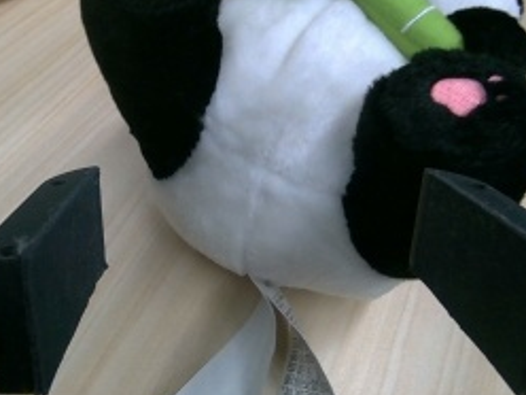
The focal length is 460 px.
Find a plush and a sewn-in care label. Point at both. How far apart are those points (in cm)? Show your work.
Plush: at (295, 109), depth ≈ 15.6 cm
Sewn-in care label: at (219, 393), depth ≈ 18.9 cm
Gap in the image plane ≈ 11.6 cm
Depth gap = 18.9 − 15.6 = 3.3 cm
Total distance = √(gap in the image plane² + depth gap²) = √(11.6² + 3.3²) = 12.1 cm
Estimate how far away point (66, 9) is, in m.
0.301
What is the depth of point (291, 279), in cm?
17.7
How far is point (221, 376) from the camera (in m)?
0.192
